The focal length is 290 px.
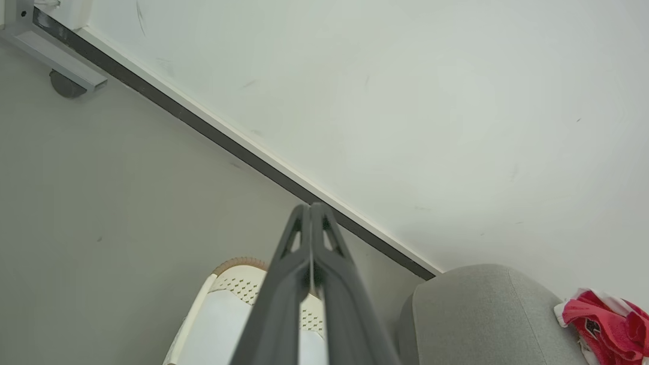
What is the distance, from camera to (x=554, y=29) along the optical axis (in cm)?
55.7

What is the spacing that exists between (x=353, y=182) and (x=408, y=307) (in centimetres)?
34.1

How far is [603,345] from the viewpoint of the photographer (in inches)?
19.23

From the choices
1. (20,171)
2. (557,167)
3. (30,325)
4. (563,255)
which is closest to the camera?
(30,325)

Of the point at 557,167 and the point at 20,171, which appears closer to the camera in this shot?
the point at 20,171

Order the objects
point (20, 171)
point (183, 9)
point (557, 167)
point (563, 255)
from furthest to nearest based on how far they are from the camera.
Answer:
point (563, 255) → point (557, 167) → point (183, 9) → point (20, 171)

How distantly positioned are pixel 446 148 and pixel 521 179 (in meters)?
0.213

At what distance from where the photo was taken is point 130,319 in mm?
417

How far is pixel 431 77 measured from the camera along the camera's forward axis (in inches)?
24.77

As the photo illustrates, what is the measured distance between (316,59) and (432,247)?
652mm

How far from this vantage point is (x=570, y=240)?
0.849m

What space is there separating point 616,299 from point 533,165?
12.49 inches

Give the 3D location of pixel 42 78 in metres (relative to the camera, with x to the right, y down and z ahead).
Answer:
(-0.586, -0.219, 0.554)

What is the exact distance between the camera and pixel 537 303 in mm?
561

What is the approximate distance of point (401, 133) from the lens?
0.709 meters

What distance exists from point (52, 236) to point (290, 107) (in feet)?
1.693

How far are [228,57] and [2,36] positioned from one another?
1.380 ft

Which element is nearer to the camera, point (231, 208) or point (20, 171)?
point (20, 171)

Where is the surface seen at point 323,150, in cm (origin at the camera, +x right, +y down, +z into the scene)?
(-0.2, -8.3, 75.7)

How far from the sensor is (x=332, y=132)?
2.373 ft

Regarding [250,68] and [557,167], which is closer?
[250,68]

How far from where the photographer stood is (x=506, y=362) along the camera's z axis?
485 millimetres

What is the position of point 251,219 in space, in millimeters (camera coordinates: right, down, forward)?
(-175, 90, 695)
